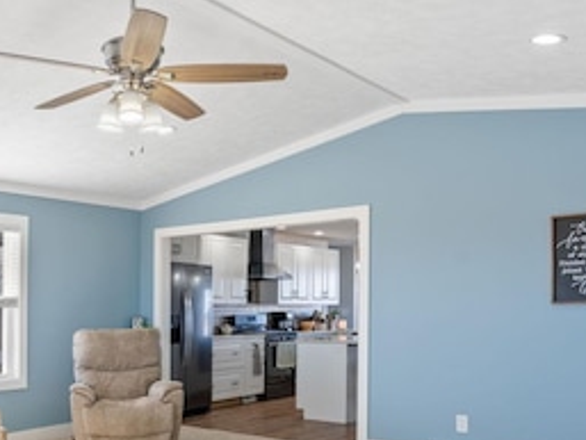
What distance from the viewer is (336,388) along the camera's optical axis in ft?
24.2

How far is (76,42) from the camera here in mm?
3721

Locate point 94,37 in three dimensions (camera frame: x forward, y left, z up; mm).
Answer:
(3703, 1027, 920)

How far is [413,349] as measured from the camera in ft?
18.3

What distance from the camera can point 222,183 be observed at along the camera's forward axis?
6725 mm

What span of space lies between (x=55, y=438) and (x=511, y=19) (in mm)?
4829

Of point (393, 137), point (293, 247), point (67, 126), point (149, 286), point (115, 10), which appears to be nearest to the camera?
point (115, 10)

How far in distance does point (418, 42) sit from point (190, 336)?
425 cm

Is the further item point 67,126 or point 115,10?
point 67,126

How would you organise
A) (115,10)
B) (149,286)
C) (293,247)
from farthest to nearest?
(293,247) > (149,286) > (115,10)

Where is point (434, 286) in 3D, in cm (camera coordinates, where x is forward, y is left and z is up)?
(557, -103, -52)

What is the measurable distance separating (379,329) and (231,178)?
6.54 ft

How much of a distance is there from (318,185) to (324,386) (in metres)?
2.40

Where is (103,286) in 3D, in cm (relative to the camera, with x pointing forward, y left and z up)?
(679, 186, -65)

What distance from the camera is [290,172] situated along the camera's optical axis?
632 cm

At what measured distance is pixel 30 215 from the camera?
20.1 ft

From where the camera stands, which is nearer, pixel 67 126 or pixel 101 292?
pixel 67 126

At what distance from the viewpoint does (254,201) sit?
21.3 ft

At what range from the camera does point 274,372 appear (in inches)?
363

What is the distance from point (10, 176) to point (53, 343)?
5.10 feet

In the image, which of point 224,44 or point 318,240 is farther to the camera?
point 318,240

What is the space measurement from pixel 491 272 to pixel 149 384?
2850 millimetres

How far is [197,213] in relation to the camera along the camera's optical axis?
686 centimetres
